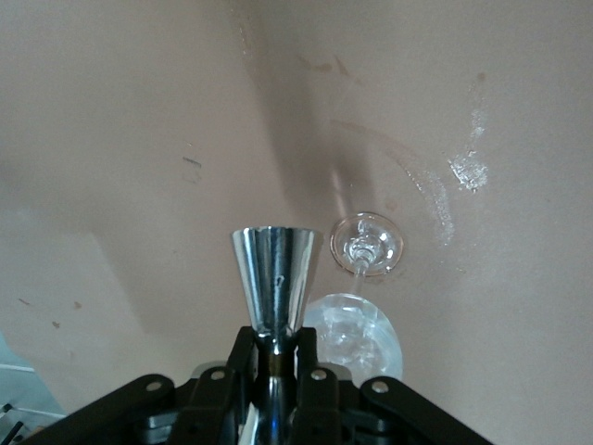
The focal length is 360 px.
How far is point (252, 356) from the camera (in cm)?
14.6
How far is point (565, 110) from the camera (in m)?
0.247
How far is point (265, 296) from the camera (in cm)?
14.3
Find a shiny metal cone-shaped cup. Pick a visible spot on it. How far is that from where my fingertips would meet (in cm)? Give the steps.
Where the fingertips would meet: at (276, 362), depth ≈ 16.4 cm
Shiny metal cone-shaped cup: at (276, 257), depth ≈ 14.1 cm
Ahead = object depth - fingertip depth = 14.1 - 16.4 = -2.3 cm
Right of the fingertips ≈ 0.1 cm
Down from the fingertips ≈ -5.0 cm
Straight-line distance = sqrt(ahead^2 + right^2 + down^2) = sqrt((-2.3)^2 + 0.1^2 + (-5.0)^2) = 5.5 cm
